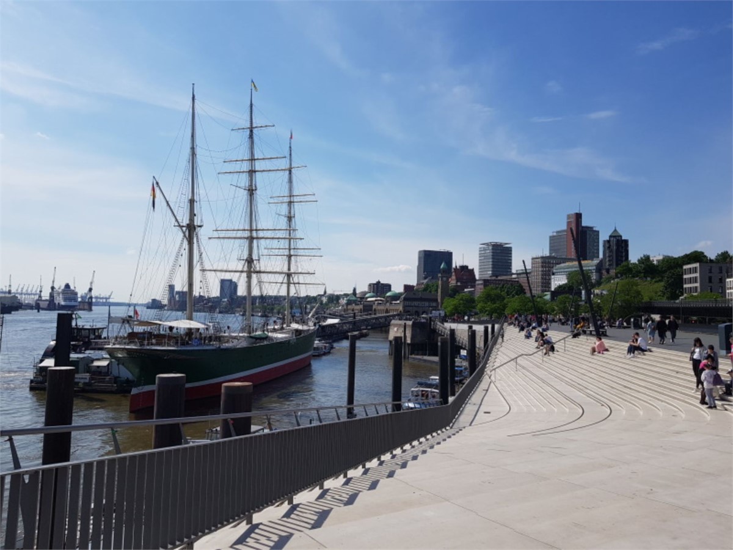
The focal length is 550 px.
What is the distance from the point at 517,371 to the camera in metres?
32.4

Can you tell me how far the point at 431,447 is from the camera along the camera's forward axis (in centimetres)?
1295

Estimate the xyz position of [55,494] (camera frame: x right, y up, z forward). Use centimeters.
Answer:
(-233, -164, 410)

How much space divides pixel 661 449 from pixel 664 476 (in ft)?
8.24

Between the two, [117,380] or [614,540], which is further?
[117,380]

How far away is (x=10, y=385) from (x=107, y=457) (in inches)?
1709

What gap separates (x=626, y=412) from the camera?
17031mm

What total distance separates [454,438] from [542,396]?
32.7ft

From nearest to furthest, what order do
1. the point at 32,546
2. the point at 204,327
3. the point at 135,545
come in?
the point at 32,546, the point at 135,545, the point at 204,327

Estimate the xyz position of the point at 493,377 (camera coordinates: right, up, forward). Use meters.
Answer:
(7.42, -5.96, 31.88)

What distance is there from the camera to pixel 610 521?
6184 mm

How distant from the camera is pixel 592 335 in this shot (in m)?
40.3

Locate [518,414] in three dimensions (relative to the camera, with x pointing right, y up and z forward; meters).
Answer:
(5.47, -5.03, 19.70)

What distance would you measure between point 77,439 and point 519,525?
24.9 m

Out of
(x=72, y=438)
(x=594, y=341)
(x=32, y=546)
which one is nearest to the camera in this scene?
(x=32, y=546)

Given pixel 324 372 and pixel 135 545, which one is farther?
pixel 324 372

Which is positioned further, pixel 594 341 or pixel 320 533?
pixel 594 341

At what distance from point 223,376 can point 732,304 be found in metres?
47.9

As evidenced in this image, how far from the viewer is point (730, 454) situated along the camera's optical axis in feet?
32.5

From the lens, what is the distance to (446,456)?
1084 cm

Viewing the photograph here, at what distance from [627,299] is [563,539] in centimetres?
7369

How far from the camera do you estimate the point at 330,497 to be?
23.5ft

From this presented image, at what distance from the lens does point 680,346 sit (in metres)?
26.4
